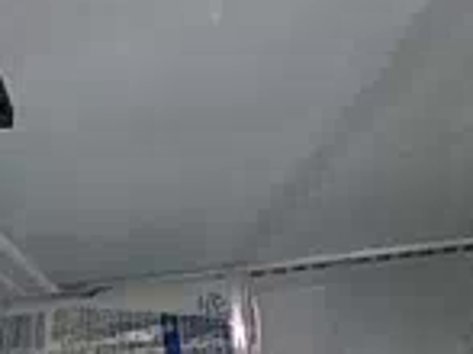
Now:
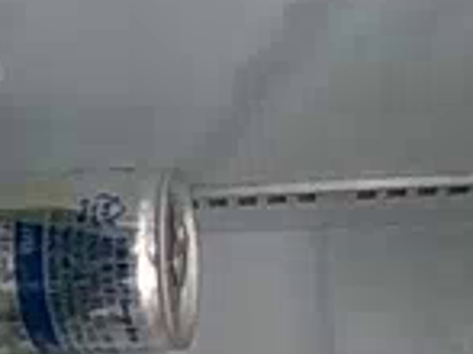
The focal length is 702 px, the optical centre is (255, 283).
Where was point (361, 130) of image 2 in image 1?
[356, 222]
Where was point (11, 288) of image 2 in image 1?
[161, 351]
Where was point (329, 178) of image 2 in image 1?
[335, 252]
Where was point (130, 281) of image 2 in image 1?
[230, 342]
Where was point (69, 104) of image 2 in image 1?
[159, 223]
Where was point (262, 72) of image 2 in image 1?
[288, 196]
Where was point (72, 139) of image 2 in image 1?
[157, 242]
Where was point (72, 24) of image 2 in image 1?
[169, 180]
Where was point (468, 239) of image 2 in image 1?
[439, 286]
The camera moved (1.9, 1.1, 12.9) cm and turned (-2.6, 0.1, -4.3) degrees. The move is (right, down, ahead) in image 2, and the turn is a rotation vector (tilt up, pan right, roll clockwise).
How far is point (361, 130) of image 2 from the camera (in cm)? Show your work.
In image 1: (356, 222)
Lens distortion: small
Without the rotation = (356, 222) rotated by (2.6, -0.1, 4.3) degrees = (361, 198)
Parallax in y = 198 - 130 = 68 px
Pixels from centre = 198 - 283 = -85 px
Depth = (focal length * move down - pixels from centre * move ahead) / parallax = (702 * 1.1 - (-85) * 12.9) / 68 = (772.2 - (-1096.5)) / 68 = 1868.7 / 68 = 27.5 cm
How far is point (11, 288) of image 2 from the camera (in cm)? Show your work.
In image 1: (161, 351)
Lens distortion: small
Without the rotation = (161, 351) rotated by (2.6, -0.1, 4.3) degrees = (156, 312)
Parallax in x = 156 - 11 = 145 px
Pixels from centre = 156 - 255 = -99 px
Depth = (focal length * move right - pixels from centre * move ahead) / parallax = (702 * 1.9 - (-99) * 12.9) / 145 = (1333.8 - (-1277.1)) / 145 = 2610.9 / 145 = 18.0 cm
